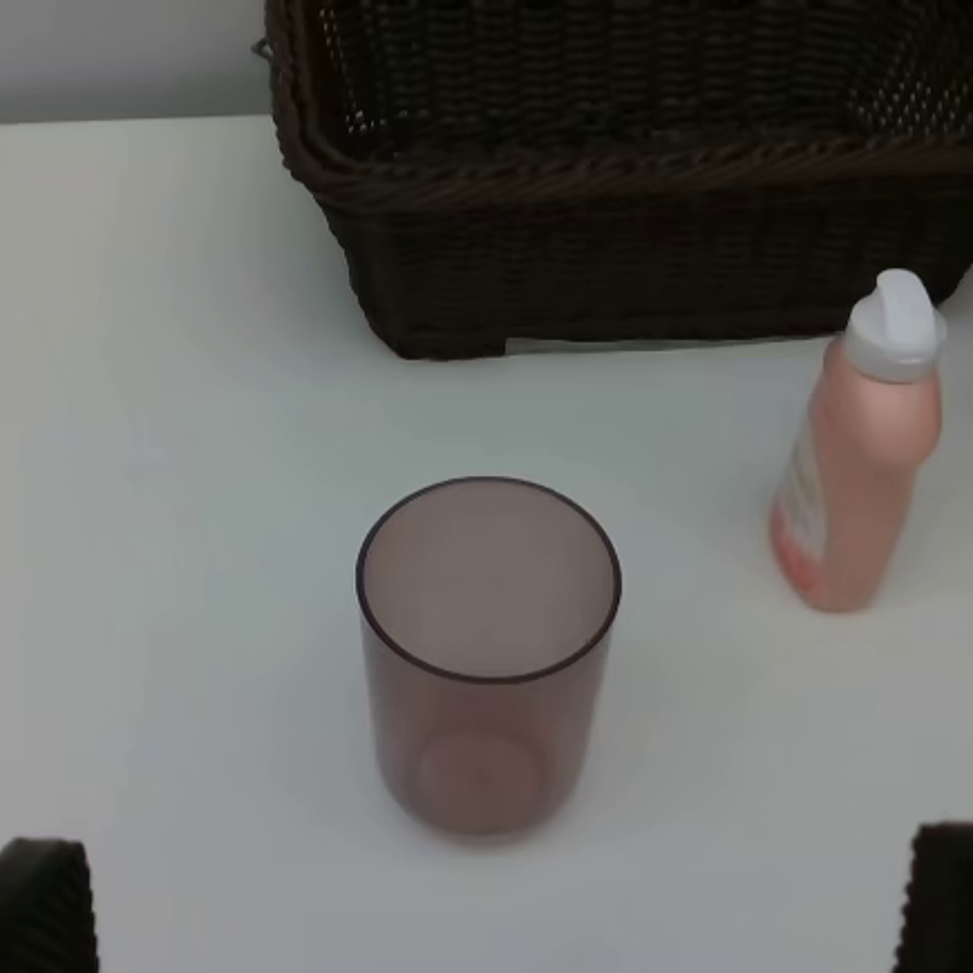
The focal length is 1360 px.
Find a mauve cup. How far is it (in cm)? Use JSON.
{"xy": [488, 580], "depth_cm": 39.9}
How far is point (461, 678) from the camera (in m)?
0.333
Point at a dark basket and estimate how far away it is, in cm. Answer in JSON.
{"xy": [528, 168], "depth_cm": 46.8}
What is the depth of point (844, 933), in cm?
39.7
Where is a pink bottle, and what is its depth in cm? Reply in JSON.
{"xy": [873, 423], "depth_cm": 41.4}
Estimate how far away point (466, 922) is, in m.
0.395
